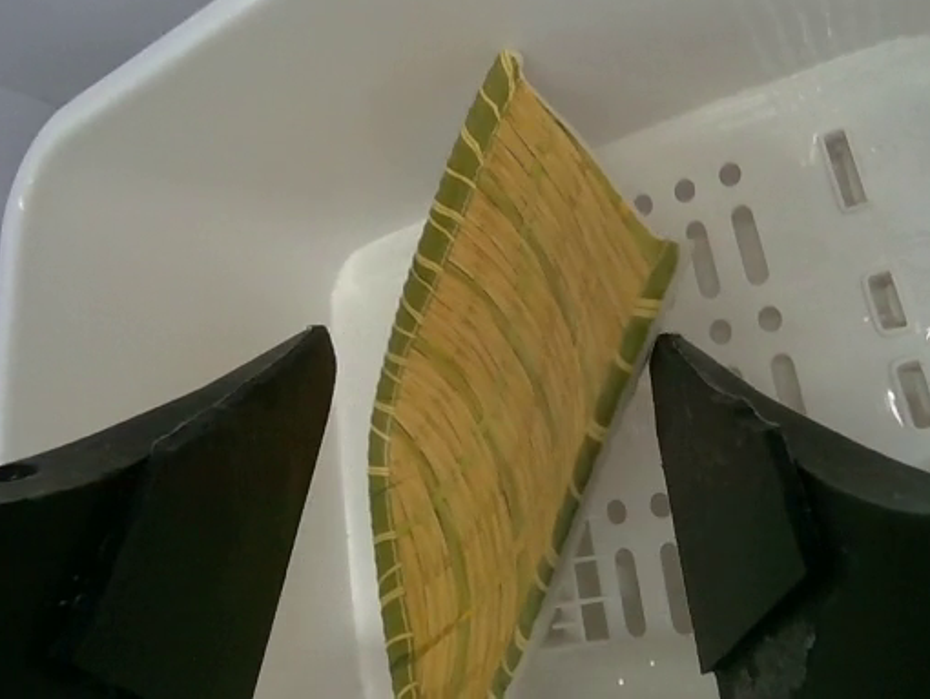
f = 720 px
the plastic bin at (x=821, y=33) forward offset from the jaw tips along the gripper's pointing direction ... 13.8 centimetres
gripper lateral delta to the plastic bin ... right: 11.0 centimetres
